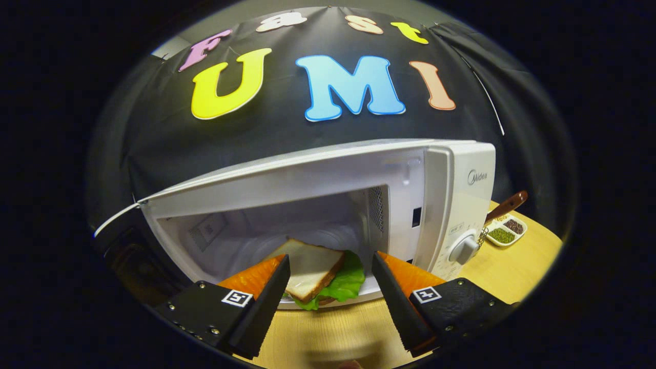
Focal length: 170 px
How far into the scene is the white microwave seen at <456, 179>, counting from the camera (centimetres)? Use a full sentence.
In this image, the depth of the white microwave seen at <456, 179> is roughly 9.4 centimetres.
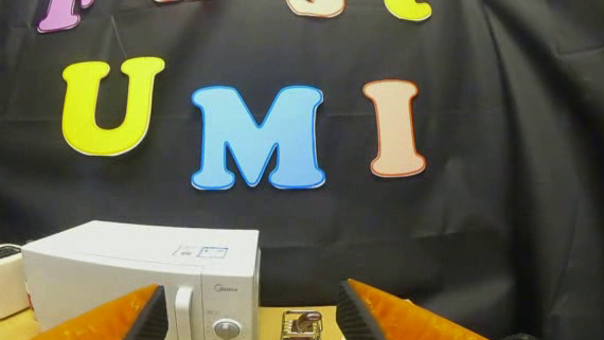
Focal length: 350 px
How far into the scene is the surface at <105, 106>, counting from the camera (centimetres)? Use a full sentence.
In this image, the depth of the surface at <105, 106> is roughly 81.6 centimetres.
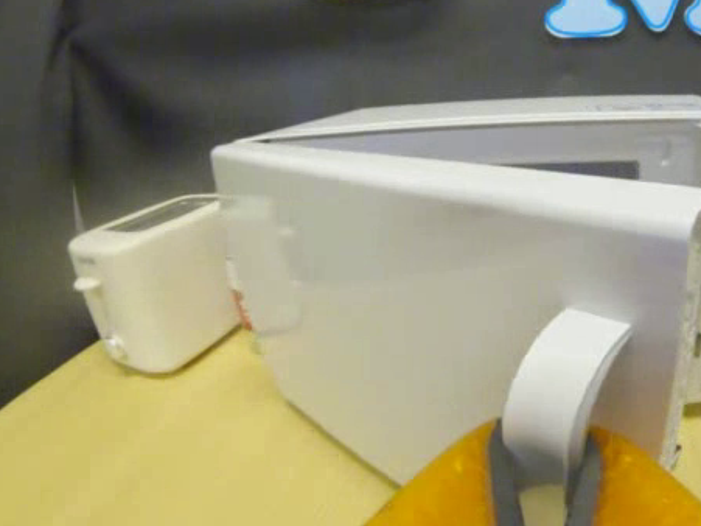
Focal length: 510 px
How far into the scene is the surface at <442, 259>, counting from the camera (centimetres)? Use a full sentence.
In this image, the depth of the surface at <442, 259> is roughly 17.2 centimetres.
